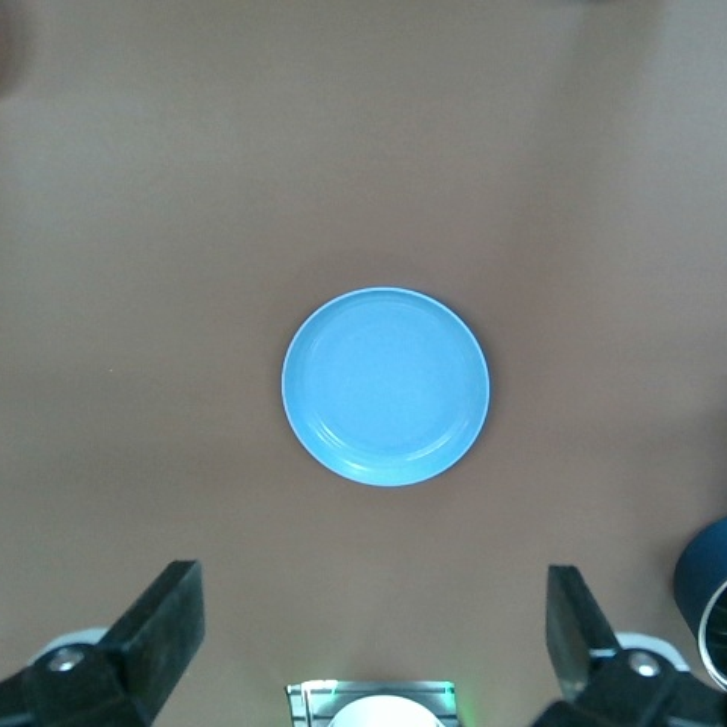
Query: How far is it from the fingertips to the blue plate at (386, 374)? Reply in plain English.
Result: The blue plate at (386, 374) lies roughly 41.4 cm from the fingertips.
